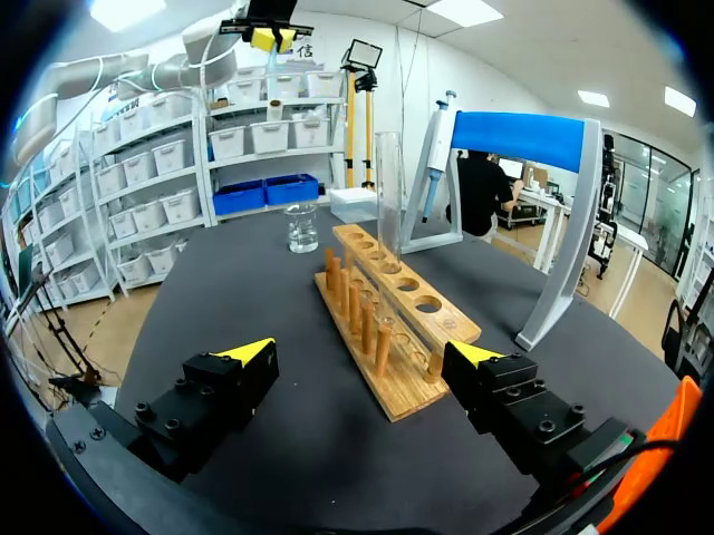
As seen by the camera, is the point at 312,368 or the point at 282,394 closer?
the point at 282,394

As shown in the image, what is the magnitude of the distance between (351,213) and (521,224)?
353.5 centimetres

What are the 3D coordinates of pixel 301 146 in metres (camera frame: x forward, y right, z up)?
(1.632, -0.464, 0.880)

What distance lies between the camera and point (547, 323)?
226mm

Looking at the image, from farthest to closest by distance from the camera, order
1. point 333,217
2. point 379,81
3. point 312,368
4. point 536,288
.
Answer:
1. point 379,81
2. point 333,217
3. point 536,288
4. point 312,368

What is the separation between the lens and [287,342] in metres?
0.245

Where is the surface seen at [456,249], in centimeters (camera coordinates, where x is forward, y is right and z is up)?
(45.7, 19.5, 2.3)

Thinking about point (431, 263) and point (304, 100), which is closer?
point (431, 263)

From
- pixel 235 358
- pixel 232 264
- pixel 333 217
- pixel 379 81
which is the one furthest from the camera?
pixel 379 81

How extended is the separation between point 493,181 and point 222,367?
5.645ft

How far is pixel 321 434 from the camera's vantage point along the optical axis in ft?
0.496

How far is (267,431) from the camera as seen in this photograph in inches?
5.79

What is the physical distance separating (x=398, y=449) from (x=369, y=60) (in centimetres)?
205.4

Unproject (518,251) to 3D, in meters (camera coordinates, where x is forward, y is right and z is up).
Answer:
(2.208, 1.745, 0.098)

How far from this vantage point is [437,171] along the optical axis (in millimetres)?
334

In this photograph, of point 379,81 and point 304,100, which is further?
point 379,81

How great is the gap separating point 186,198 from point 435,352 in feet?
6.361

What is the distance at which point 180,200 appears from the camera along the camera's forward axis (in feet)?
4.496

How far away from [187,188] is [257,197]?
66.0 centimetres

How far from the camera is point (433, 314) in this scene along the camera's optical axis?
16.2cm

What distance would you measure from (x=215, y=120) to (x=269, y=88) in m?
0.614

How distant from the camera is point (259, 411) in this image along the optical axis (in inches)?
6.47

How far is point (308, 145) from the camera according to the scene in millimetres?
1644
